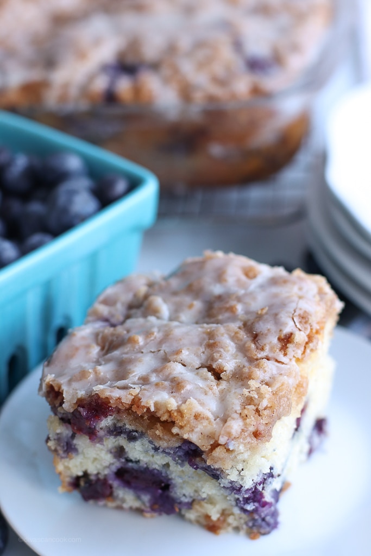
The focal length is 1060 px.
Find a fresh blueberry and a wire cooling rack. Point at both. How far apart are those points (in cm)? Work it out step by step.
Fresh blueberry: pixel (69, 208), depth ≈ 34.0 cm
Wire cooling rack: pixel (251, 195), depth ≈ 44.2 cm
Gap in the image plane ≈ 6.5 cm
Depth gap = 44.2 − 34.0 = 10.2 cm
Distance = √(gap in the image plane² + depth gap²) = √(6.5² + 10.2²) = 12.1 cm
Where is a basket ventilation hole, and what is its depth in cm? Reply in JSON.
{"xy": [17, 368], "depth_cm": 33.6}
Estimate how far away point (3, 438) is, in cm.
30.1
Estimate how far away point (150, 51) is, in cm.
41.3
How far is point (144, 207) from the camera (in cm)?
35.5
